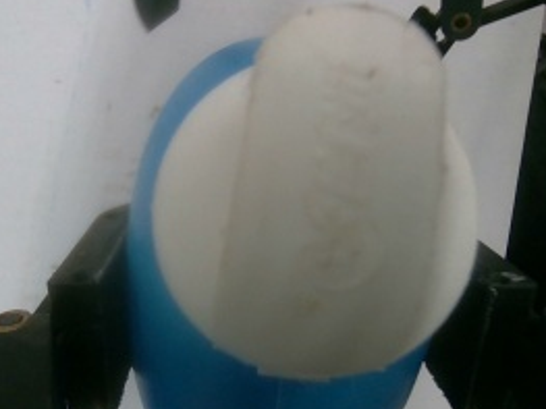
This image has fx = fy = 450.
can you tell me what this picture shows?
a close-up from above of a blue container with a white lid, between black gripper parts, over a pale surface.
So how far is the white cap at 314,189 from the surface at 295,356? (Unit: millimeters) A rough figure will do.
Roughly 24 mm.
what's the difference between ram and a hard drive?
ram holds data temporarily while the computer is working, and a hard drive keeps it even when the power is off.
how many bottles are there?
just one
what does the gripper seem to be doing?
gripping or reaching for something
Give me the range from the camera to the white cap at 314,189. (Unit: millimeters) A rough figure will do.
Roughly 58 mm.
